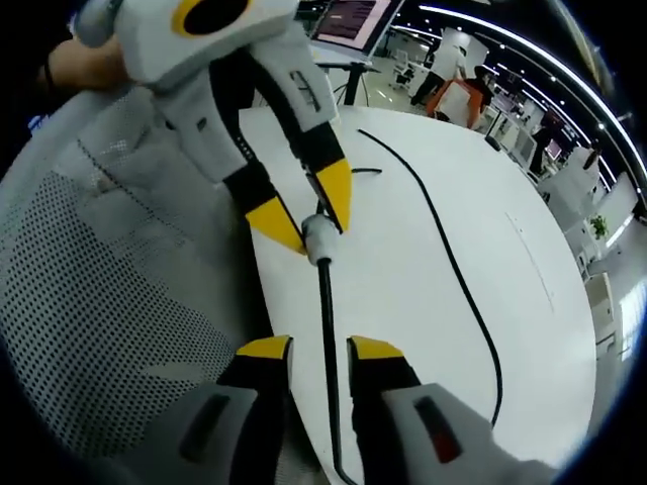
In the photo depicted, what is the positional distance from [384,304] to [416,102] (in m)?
4.35

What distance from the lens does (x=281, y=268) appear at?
0.756 feet

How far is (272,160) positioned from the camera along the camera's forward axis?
0.33 m

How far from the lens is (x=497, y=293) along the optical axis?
257mm

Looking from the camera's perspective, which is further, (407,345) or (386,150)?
(386,150)

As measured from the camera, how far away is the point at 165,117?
6.6 centimetres

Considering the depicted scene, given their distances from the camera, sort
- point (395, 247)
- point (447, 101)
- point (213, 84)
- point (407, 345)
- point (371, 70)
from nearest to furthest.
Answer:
1. point (213, 84)
2. point (407, 345)
3. point (395, 247)
4. point (371, 70)
5. point (447, 101)

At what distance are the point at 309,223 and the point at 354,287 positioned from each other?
0.13 metres

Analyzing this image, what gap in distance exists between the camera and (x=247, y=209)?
10.6 centimetres

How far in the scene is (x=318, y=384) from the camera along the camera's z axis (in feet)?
0.56

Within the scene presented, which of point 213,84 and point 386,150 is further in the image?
point 386,150

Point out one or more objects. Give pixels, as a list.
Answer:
- cable (326, 304)

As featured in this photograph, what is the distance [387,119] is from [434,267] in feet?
1.51

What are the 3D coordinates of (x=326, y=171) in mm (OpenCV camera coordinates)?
(1, -39, 110)

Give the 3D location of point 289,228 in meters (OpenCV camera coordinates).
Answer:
(-0.019, -0.009, 0.120)

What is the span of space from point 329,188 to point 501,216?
0.50 meters

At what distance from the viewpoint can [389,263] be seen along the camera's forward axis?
0.26m

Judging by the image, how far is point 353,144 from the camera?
391 millimetres
